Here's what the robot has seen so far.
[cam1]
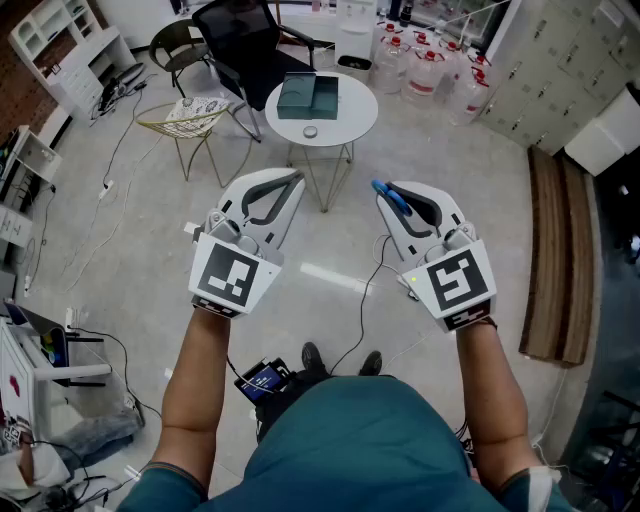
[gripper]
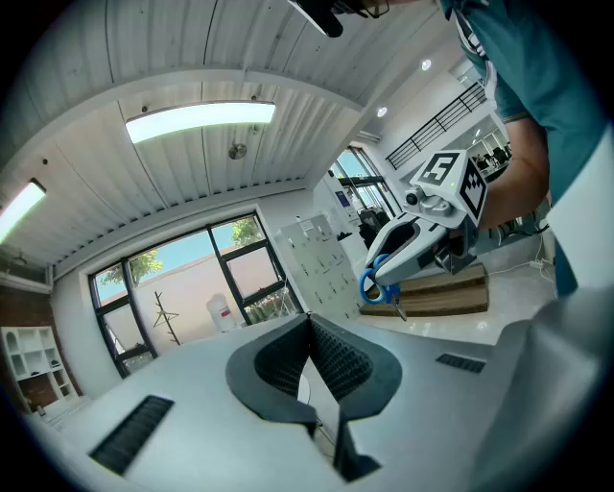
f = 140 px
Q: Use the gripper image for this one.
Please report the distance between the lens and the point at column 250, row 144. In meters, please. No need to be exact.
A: About 1.9 m.
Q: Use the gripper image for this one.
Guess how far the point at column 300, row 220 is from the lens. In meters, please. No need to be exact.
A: About 2.7 m.
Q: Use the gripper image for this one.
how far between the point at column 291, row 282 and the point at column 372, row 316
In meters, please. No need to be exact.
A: About 1.7 m.
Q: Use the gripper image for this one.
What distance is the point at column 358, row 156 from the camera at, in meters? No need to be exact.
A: About 6.6 m.
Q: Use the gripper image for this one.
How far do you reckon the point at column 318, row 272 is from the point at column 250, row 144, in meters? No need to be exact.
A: About 2.3 m.
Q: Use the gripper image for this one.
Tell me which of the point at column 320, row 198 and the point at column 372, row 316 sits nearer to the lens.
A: The point at column 372, row 316.
